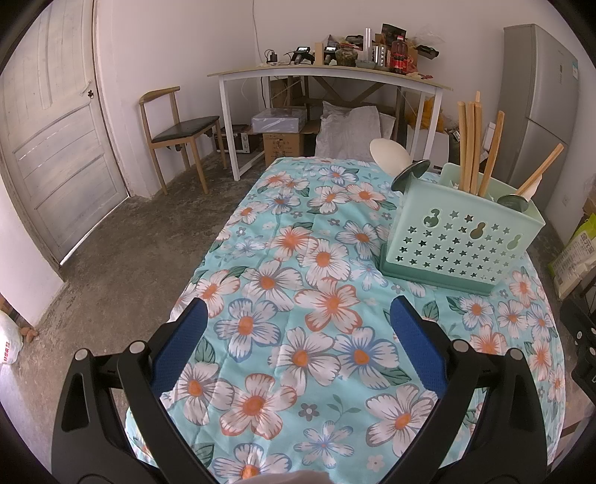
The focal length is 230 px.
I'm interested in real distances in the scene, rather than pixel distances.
The Euclidean distance from point (145, 117) to point (431, 317) measures 1.536 m.
The camera's distance to point (380, 366) comes out to 0.184 m.
Of point (145, 117) and point (361, 162), the camera is farther from point (145, 117).
The vector from point (361, 162) to point (215, 204) has a length of 1.009 m.
